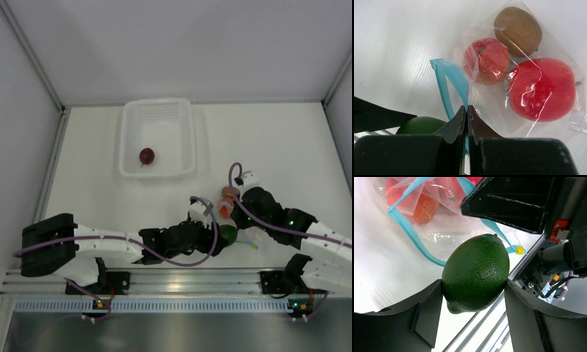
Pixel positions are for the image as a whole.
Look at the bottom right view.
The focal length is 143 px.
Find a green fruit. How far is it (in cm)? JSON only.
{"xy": [475, 272], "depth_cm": 12.1}
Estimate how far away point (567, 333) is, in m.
0.051
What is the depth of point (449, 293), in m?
0.130
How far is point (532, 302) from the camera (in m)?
0.085
